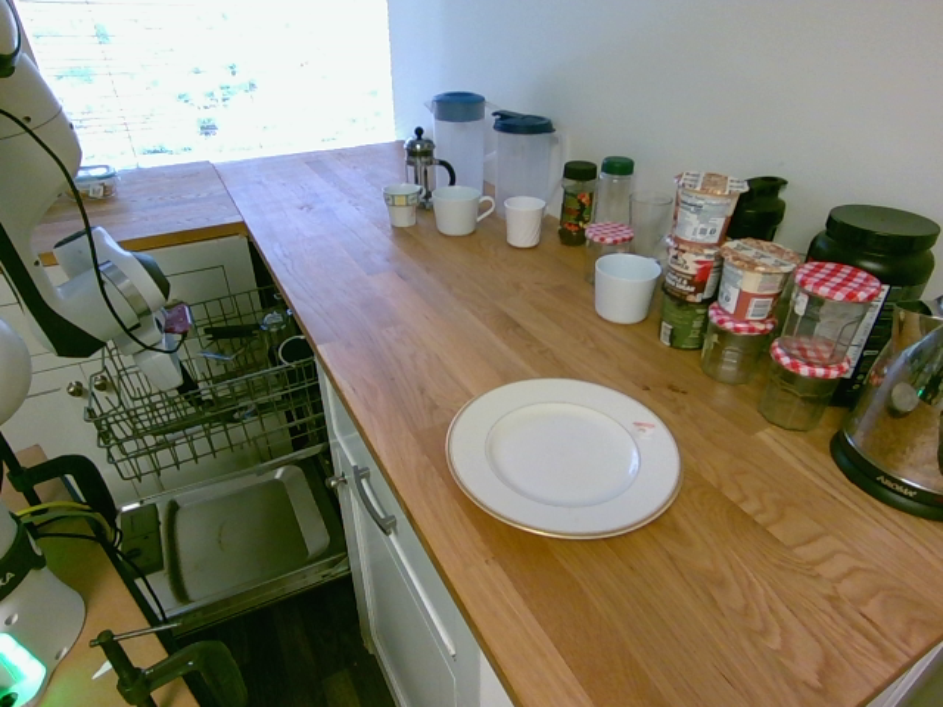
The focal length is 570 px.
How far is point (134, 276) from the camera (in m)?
0.804
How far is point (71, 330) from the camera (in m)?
0.753
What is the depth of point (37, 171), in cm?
63.8
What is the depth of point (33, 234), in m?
0.669
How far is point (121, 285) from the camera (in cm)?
79.1
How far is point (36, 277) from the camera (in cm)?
72.0
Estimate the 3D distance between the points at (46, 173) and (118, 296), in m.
0.193
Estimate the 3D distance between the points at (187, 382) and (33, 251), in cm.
37.3
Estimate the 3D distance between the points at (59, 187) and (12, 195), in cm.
5.3
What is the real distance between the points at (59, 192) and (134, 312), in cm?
20.1
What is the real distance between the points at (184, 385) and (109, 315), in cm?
26.5
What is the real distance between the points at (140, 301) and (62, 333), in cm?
10.3
